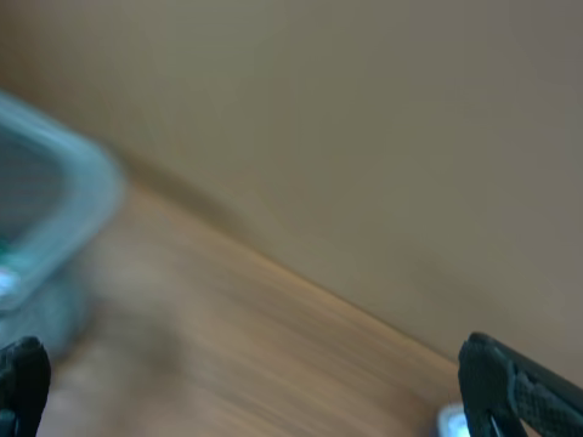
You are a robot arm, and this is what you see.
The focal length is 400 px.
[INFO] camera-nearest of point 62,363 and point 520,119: Point 520,119
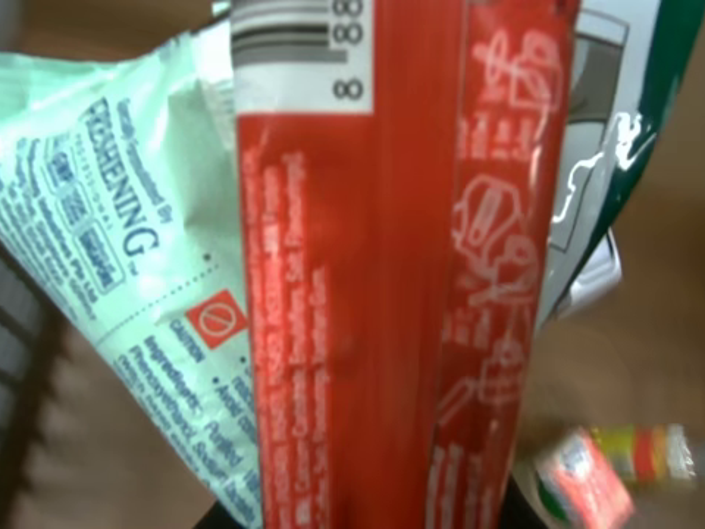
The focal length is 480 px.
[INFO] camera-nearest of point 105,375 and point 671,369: Point 105,375
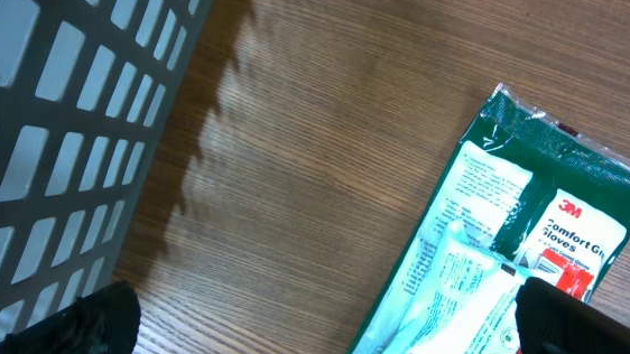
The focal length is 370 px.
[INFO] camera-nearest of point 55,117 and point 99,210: Point 55,117
